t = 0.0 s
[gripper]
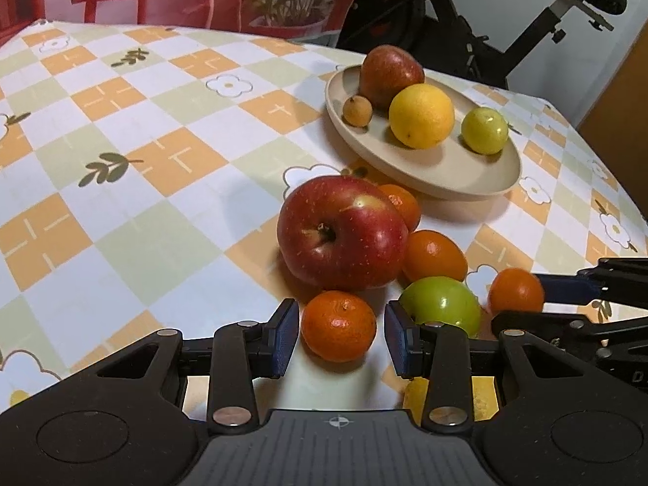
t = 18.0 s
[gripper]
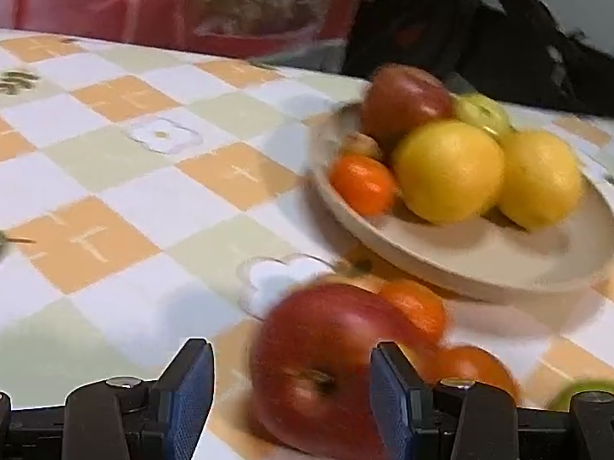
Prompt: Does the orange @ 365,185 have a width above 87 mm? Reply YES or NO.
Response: NO

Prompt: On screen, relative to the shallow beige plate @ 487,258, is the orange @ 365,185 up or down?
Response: up

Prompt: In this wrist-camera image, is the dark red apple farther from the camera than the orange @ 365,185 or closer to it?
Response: closer

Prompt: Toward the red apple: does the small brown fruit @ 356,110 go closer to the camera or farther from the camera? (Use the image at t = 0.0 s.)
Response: closer

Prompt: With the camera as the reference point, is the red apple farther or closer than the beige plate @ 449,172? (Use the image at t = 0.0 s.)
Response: closer

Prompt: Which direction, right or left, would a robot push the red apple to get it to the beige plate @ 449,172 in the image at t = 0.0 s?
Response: right

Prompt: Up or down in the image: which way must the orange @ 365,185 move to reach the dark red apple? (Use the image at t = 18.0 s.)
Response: down

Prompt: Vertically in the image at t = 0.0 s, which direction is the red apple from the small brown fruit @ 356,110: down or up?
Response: down

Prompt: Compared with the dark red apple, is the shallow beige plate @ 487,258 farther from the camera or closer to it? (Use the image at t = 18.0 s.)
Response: farther

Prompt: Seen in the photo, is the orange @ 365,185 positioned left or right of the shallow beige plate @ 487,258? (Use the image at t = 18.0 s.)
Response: left

